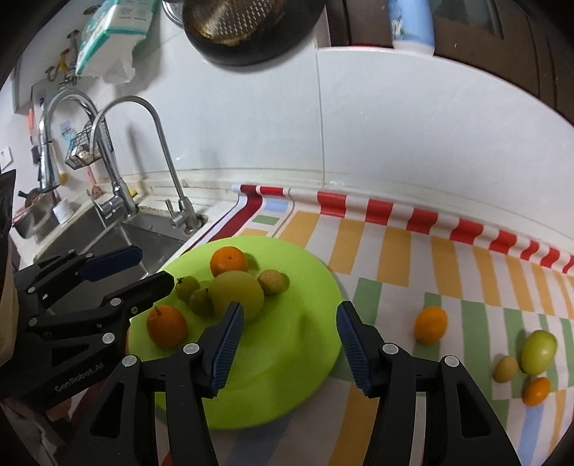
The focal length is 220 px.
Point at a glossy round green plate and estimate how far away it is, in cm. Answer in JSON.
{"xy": [287, 350], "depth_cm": 17.4}
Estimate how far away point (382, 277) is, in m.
0.233
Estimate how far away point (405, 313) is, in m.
0.194
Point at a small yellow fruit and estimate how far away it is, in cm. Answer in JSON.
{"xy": [272, 280], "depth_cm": 21.5}
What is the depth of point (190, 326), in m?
0.199
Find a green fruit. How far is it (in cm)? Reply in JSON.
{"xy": [236, 285], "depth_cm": 18.3}
